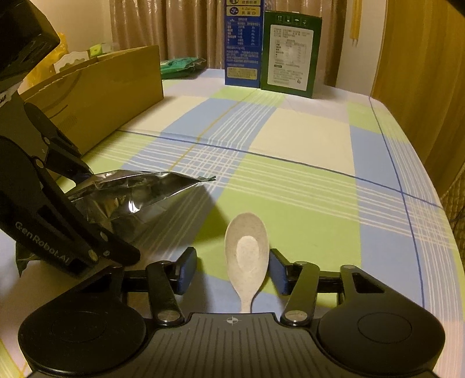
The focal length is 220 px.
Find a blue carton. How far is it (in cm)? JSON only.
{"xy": [244, 14], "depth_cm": 34.7}
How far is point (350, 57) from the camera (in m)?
0.75
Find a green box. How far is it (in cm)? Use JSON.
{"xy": [291, 36], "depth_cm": 34.8}
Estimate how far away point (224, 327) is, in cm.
5.4
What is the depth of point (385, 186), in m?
0.23
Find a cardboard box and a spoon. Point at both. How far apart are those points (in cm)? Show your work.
Cardboard box: at (92, 97), depth ≈ 25.4 cm
Spoon: at (246, 238), depth ≈ 14.7 cm
Difference in the image plane ≈ 28.8 cm
Depth difference = 25.4 - 14.7 = 10.7 cm
Straight-line distance = sqrt(difference in the image plane^2 + depth difference^2) = sqrt(28.8^2 + 10.7^2) = 30.7 cm
